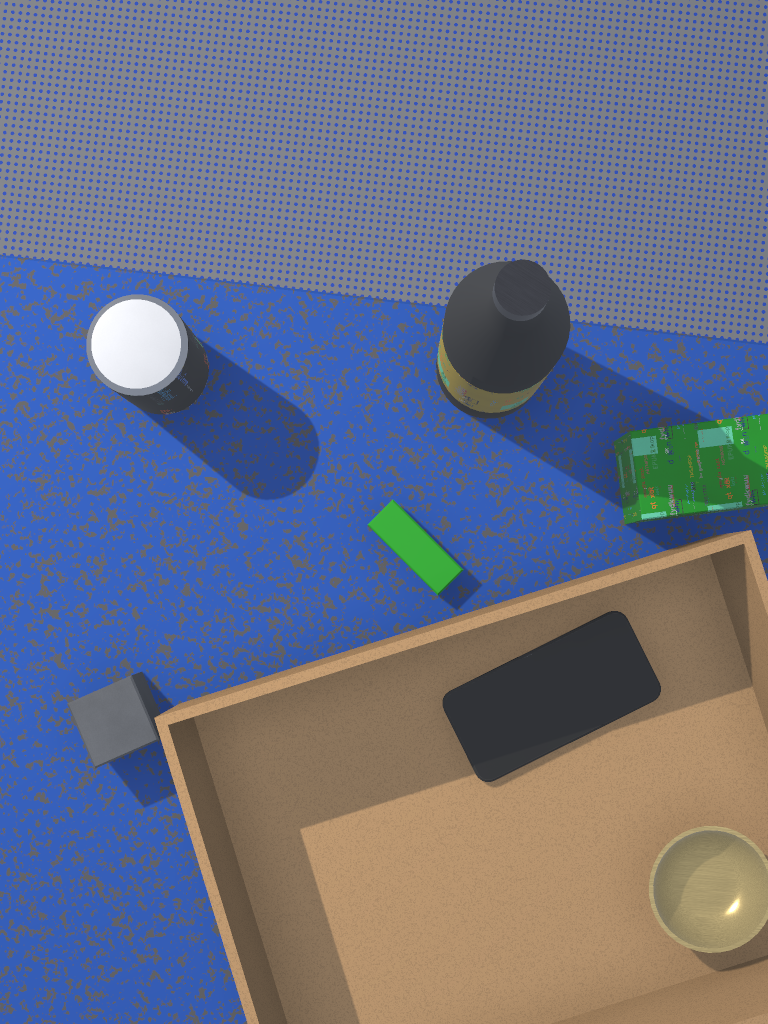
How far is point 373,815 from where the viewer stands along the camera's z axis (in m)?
1.114

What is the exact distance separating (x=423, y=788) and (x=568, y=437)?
10.68 inches

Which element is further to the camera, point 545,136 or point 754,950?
point 545,136

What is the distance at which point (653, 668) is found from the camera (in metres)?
1.117

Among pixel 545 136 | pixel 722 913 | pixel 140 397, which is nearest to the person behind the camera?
pixel 140 397

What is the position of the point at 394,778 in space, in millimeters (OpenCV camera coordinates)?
(7, 189, 1115)

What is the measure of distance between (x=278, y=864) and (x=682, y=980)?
11.68 inches

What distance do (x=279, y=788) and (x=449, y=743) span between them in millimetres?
125

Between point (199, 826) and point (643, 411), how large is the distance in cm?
42.8

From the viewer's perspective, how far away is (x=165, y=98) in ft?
6.859

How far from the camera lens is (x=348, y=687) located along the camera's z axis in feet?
3.667

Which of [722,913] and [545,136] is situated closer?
[722,913]

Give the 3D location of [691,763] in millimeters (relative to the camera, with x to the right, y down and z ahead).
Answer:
(218, 179, 1114)

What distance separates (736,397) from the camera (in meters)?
1.128

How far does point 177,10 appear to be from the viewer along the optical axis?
2.096m

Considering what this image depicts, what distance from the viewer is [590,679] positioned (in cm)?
110.9

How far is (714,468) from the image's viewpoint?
1046mm
